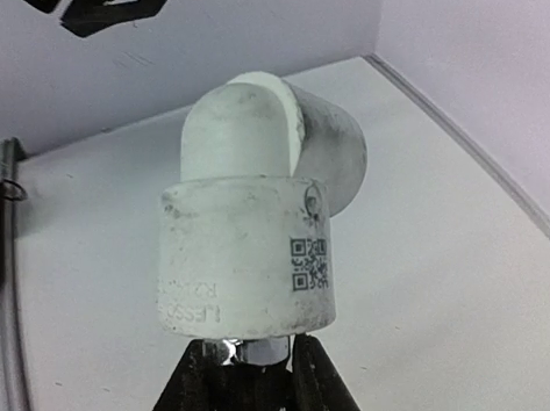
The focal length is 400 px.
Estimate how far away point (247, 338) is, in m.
0.07
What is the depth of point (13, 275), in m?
0.48
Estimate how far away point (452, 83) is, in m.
0.64
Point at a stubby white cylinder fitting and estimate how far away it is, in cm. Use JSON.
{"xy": [245, 271], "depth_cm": 7.1}
